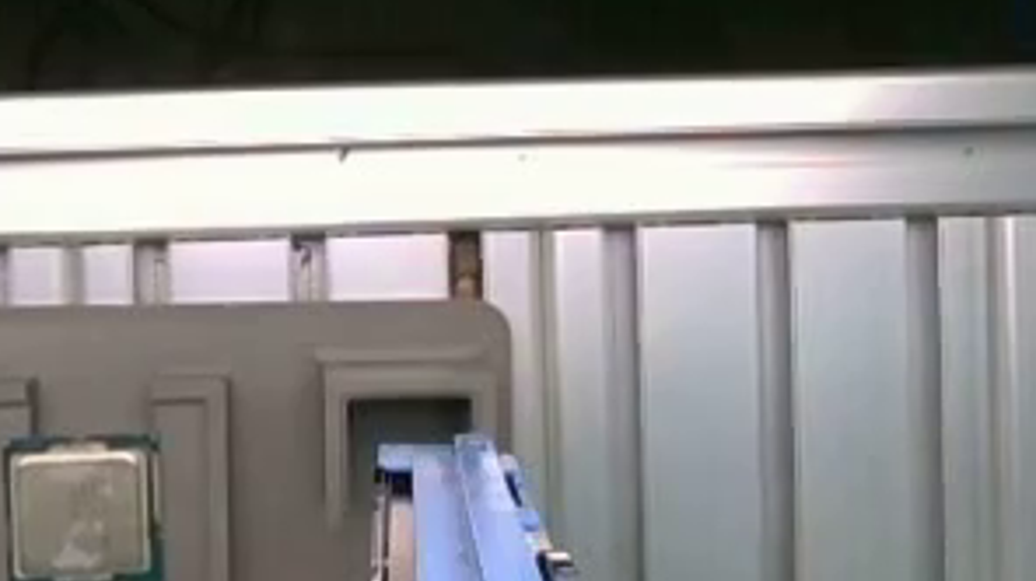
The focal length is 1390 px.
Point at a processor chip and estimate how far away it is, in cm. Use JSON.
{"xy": [85, 498], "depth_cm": 32.9}
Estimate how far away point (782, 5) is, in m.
1.199
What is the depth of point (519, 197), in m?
0.356
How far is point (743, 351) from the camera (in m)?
0.359
